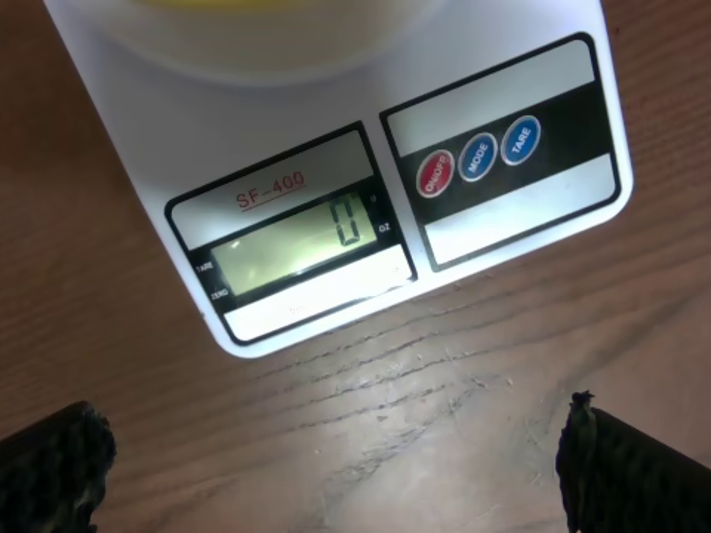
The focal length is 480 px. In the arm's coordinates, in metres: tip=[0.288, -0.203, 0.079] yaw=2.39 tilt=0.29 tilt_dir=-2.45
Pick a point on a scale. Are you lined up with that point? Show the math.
Scale: at (359, 172)
Spot straight below the gripper: (327, 327)
Offset right in the picture ≈ 0.010 m
Offset up in the picture ≈ 0.053 m
Picture right, in the arm's axes = (cos(yaw), sin(yaw)) = (cos(2.39), sin(2.39)) = (-0.731, 0.683)
Picture up, in the arm's axes = (-sin(yaw), cos(yaw)) = (-0.683, -0.731)
Move = offset right × picture right + offset up × picture up = 0.010 × (-0.731, 0.683) + 0.053 × (-0.683, -0.731) = (-0.044, -0.032) m
Target = tip + move = (0.288, -0.203) + (-0.044, -0.032) = (0.244, -0.235) m
Length of the move = √((-0.044)² + (-0.032)²) = 0.054 m
Lined up (within 0.02 m)? 0.054 ≥ 0.02, so no
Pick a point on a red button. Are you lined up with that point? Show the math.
Red button: at (434, 172)
Spot straight below the gripper: (327, 327)
Offset right in the picture ≈ 0.034 m
Offset up in the picture ≈ 0.053 m
Picture right, in the arm's axes = (cos(yaw), sin(yaw)) = (cos(2.39), sin(2.39)) = (-0.731, 0.683)
Picture up, in the arm's axes = (-sin(yaw), cos(yaw)) = (-0.683, -0.731)
Move = offset right × picture right + offset up × picture up = 0.034 × (-0.731, 0.683) + 0.053 × (-0.683, -0.731) = (-0.061, -0.016) m
Target = tip + move = (0.288, -0.203) + (-0.061, -0.016) = (0.227, -0.219) m
Length of the move = √((-0.061)² + (-0.016)²) = 0.063 m
Lined up (within 0.02 m)? 0.063 ≥ 0.02, so no
